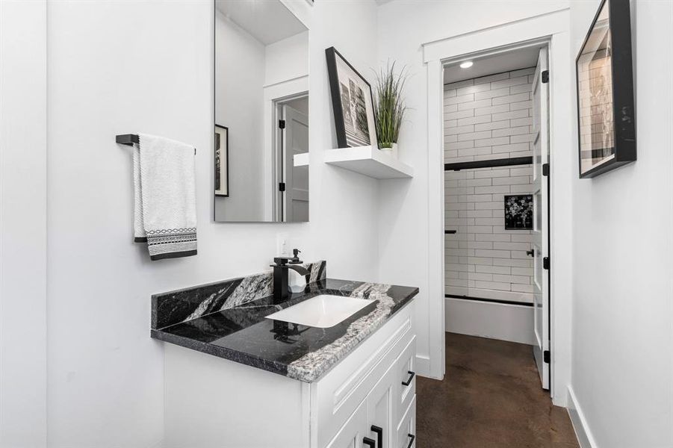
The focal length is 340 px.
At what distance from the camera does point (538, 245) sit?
252 centimetres

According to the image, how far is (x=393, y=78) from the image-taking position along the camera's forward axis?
263 cm

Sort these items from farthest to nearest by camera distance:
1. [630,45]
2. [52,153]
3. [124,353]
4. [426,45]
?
[426,45]
[630,45]
[124,353]
[52,153]

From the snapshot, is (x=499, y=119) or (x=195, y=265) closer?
(x=195, y=265)

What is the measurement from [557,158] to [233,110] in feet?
6.55

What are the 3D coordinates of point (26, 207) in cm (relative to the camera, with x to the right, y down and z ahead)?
(-70, -4, 78)

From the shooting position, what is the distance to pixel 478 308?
3496 mm

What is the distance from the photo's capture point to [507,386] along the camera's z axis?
244 cm

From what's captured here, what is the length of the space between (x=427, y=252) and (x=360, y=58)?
4.89 feet

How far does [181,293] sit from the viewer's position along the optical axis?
1125 mm

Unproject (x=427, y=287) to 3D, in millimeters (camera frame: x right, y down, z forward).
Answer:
(682, 472, 2578)

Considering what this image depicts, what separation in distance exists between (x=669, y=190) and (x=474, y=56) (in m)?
1.87

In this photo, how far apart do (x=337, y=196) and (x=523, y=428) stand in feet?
5.65

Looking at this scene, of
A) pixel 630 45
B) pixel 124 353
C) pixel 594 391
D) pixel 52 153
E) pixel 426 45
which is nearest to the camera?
pixel 52 153

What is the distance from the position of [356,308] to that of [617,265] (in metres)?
1.05

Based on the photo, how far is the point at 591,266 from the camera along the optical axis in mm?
1754

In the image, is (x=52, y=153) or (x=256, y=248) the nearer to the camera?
(x=52, y=153)

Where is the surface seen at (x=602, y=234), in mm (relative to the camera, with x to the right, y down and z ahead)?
(1211, 46, 1570)

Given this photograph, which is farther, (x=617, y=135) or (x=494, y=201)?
(x=494, y=201)

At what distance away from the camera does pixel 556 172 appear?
220cm

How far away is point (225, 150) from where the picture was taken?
1328 mm

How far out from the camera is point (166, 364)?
1109 millimetres

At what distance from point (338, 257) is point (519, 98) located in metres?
2.89
